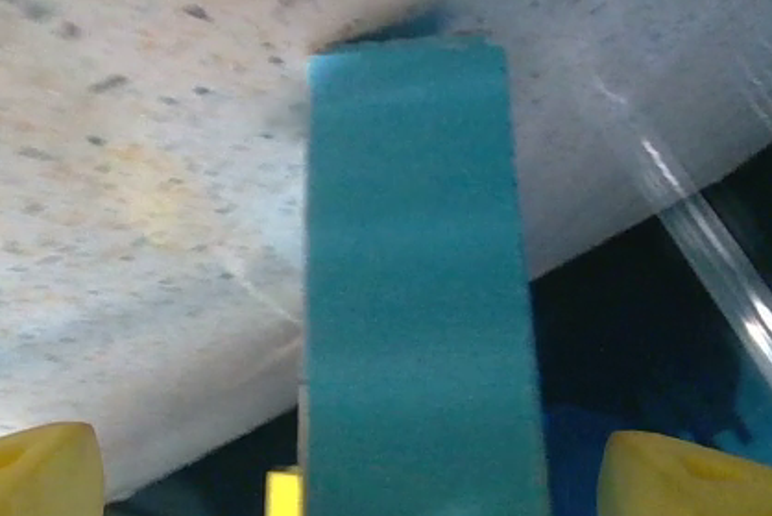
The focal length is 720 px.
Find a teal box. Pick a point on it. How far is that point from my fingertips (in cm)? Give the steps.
Where the fingertips would meet: pixel (349, 467), depth ≈ 9.3 cm
Teal box: pixel (423, 352), depth ≈ 8.6 cm
Forward = object depth − fingertip depth = 8.6 − 9.3 = -0.7 cm
Right of the fingertips ≈ 0.9 cm
Down from the fingertips ≈ -1.6 cm
Distance = √(forward² + right² + down²) = √((-0.7)² + 0.9² + (-1.6)²) = 2.0 cm
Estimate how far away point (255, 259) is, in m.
0.184
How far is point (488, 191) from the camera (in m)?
0.091
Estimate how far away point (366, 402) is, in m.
0.085
